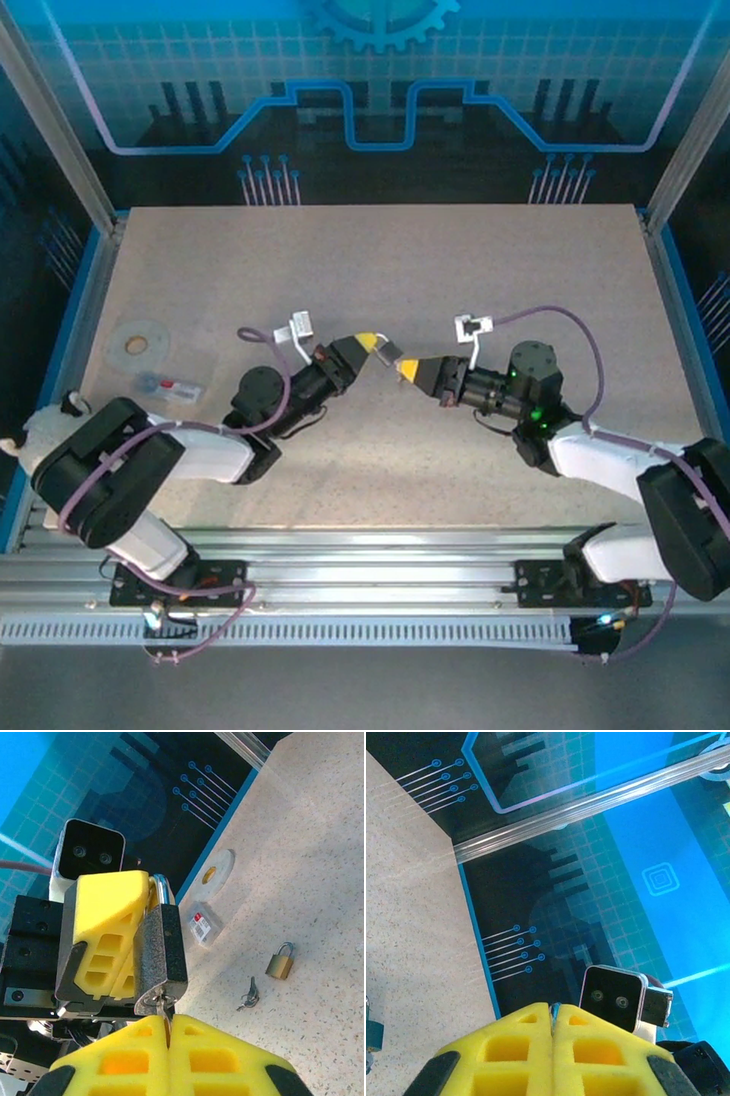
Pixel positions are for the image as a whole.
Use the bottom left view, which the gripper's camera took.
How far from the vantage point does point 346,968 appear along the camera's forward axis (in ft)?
0.907

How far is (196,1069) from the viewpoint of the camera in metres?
0.070

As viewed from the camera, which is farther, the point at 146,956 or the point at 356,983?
the point at 356,983

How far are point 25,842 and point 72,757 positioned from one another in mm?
212

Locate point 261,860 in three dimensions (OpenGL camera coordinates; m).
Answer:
(0.126, 0.086, -0.499)

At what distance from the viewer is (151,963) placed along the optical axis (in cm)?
9.8

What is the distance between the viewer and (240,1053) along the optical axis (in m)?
0.068

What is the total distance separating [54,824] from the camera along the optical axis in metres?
0.657

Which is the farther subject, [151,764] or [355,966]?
[151,764]

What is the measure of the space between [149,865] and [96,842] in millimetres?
545

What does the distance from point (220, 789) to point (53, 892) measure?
672 millimetres

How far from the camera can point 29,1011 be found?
0.516 ft

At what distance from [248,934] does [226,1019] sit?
4.66 inches

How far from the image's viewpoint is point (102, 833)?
0.679 feet

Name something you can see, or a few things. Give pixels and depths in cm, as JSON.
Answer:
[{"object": "padlock", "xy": [165, 950], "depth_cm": 9.5}, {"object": "key", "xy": [163, 1003], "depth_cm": 9.9}]

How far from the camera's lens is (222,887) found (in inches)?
22.24

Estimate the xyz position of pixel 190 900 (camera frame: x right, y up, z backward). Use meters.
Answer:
(0.017, 0.029, -0.654)

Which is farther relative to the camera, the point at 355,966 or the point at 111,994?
the point at 355,966
